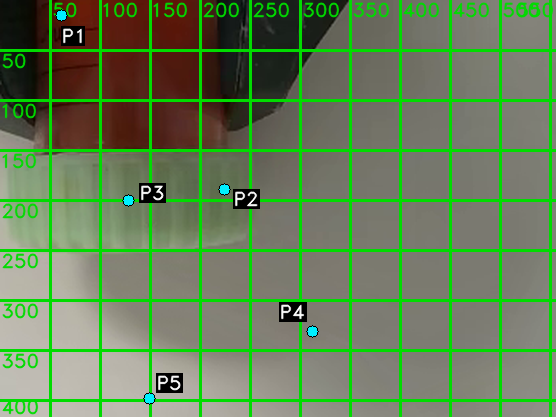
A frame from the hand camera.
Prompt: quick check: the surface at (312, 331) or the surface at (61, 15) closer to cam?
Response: The surface at (61, 15).

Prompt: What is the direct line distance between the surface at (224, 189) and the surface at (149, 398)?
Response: 4.0 cm.

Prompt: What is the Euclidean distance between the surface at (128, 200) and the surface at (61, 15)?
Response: 2.6 cm.

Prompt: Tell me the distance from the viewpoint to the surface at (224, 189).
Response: 8.1 cm.

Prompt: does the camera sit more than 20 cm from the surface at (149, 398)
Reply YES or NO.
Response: NO.

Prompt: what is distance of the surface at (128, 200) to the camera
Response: 7.6 cm.

